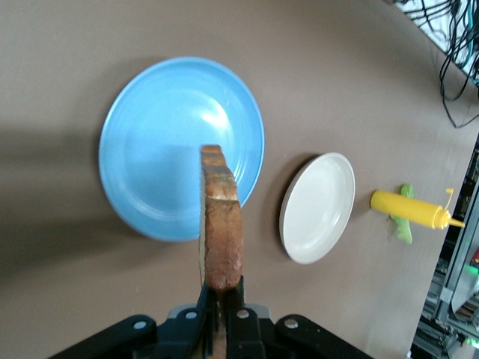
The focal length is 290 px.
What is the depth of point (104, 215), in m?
0.305
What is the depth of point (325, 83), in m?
0.482
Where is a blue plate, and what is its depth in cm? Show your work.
Pixel: (185, 104)
Edges: (108, 198), (251, 95)
Apparent size = √((251 - 108)² + (198 - 95)²) = 176 px
Physical size ≈ 20.2 cm
Depth = focal length × physical size / apparent size = 290 × 20.2 / 176 = 33.3 cm
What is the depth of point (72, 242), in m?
0.291
